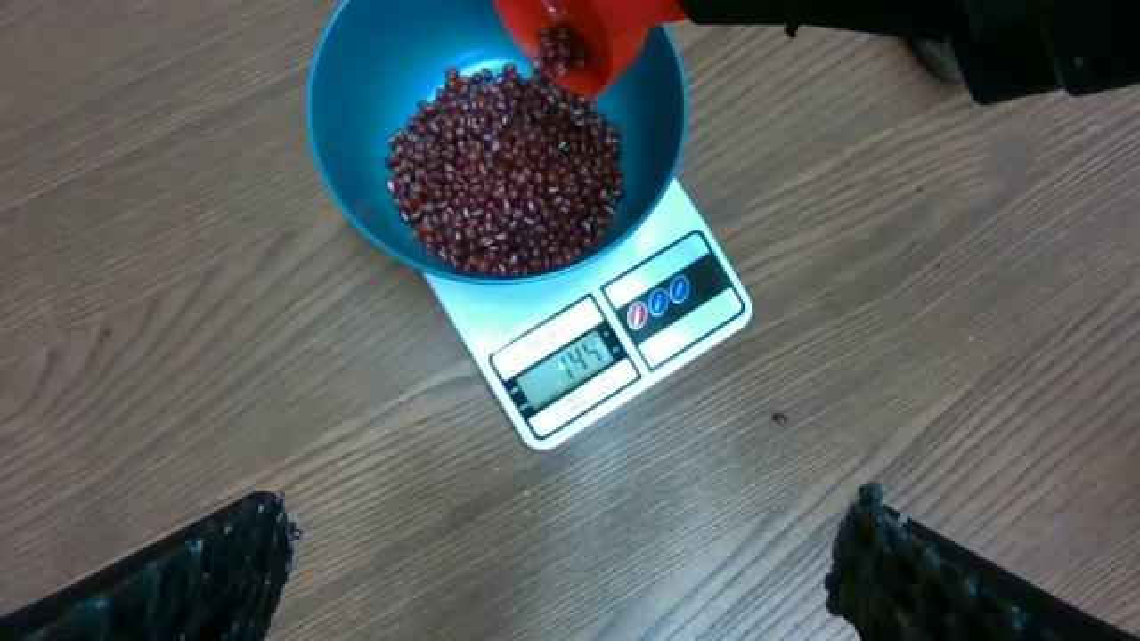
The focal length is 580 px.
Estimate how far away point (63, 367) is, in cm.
32.4
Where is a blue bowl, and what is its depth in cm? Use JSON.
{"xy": [389, 45], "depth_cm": 28.7}
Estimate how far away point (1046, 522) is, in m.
0.34
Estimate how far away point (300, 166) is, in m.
0.35
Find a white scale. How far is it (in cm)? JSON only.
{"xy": [576, 337], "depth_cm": 32.2}
